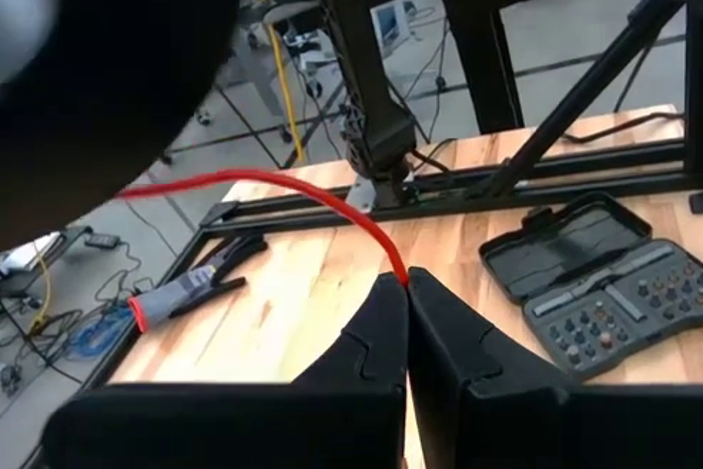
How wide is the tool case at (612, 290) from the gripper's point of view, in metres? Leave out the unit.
0.157

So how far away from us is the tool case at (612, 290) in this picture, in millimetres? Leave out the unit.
423

